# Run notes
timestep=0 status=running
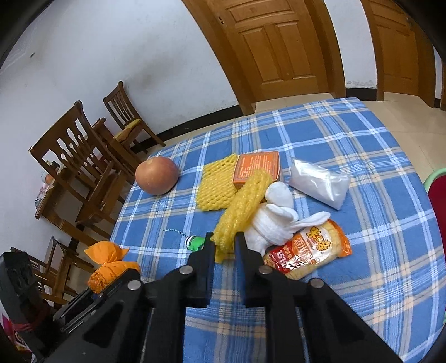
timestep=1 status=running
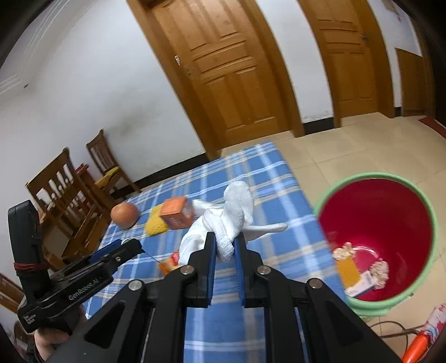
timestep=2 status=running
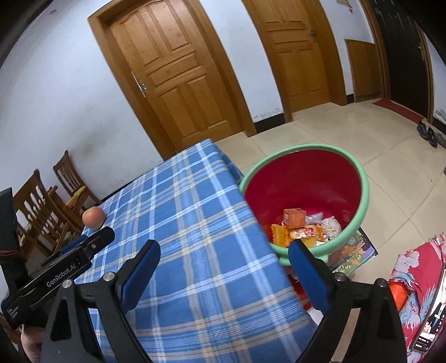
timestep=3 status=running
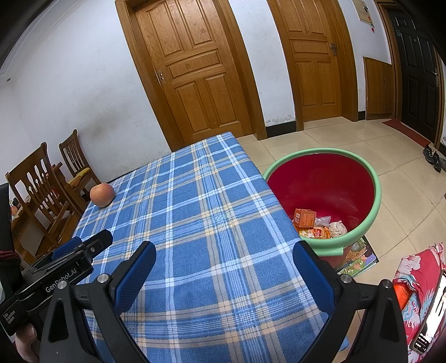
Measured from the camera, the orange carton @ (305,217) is 42.2 cm away.
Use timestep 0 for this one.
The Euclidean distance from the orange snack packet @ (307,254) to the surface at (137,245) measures 25.4 cm.
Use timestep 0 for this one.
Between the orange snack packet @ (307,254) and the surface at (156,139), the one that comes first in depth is the orange snack packet @ (307,254).
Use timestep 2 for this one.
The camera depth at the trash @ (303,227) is 42.5 cm.
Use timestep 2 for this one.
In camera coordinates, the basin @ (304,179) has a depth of 39.1 cm.
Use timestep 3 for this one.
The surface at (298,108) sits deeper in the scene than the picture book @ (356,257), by 111.9 cm.
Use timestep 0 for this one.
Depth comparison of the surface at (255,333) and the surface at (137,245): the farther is the surface at (137,245).
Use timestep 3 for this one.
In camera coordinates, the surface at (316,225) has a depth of 43.3 cm.
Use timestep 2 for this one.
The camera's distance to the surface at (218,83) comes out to 147.0 cm.
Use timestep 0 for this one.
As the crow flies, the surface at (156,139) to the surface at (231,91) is 94.6 cm.
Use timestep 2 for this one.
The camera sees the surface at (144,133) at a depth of 145.0 cm.
